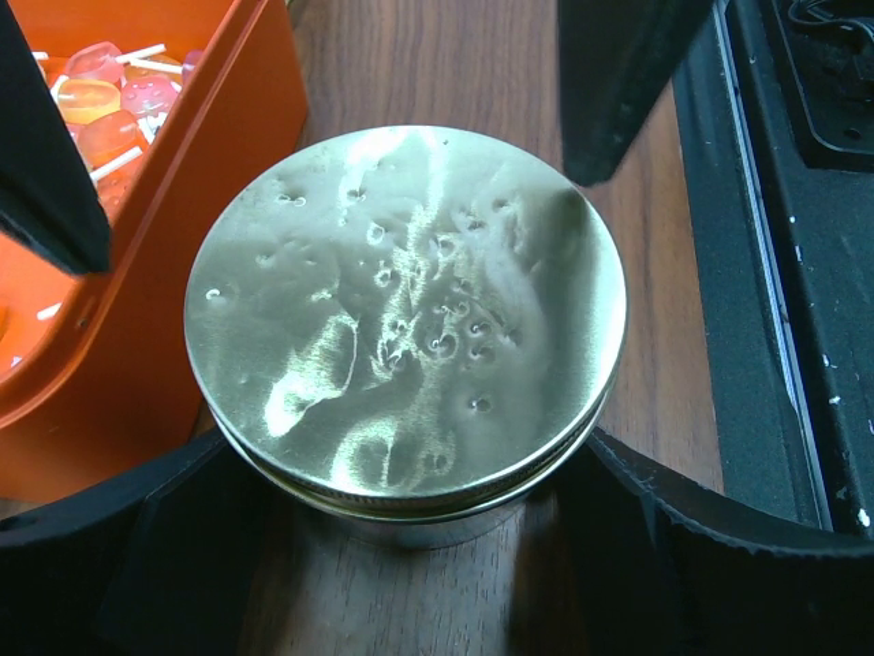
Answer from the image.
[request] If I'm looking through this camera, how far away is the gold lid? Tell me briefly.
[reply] Estimated at 96 mm.
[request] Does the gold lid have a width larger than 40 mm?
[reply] yes
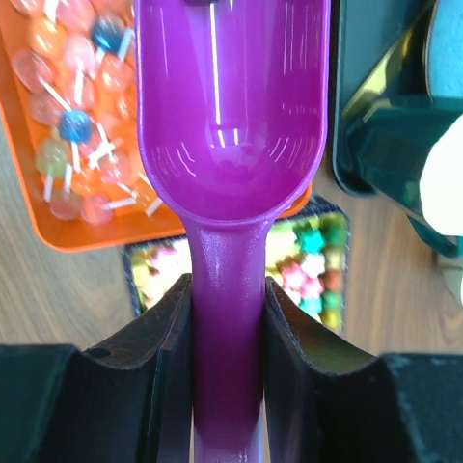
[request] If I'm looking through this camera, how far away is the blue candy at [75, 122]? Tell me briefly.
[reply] Estimated at 252 mm.
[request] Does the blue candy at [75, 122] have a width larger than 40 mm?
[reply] no
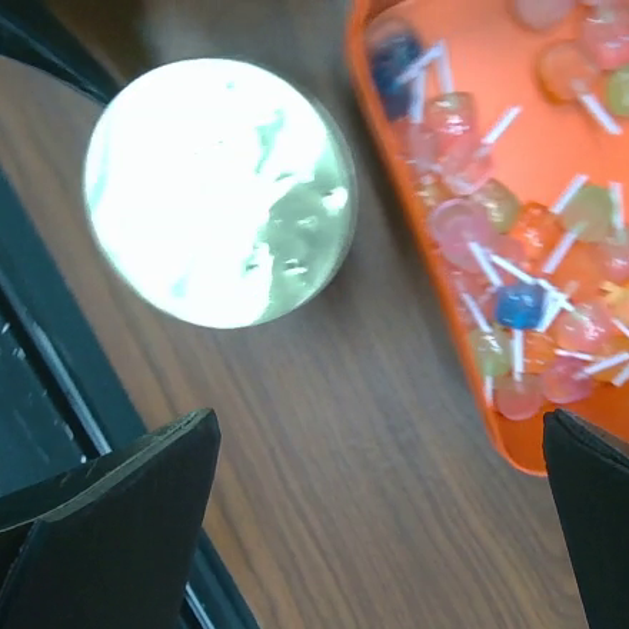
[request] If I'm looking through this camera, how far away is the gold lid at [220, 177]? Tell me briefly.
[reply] Estimated at 173 mm.
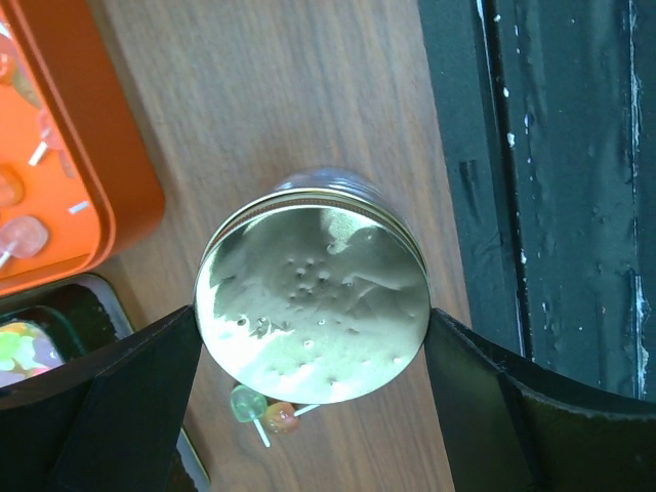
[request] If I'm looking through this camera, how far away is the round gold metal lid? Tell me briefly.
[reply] Estimated at 126 mm.
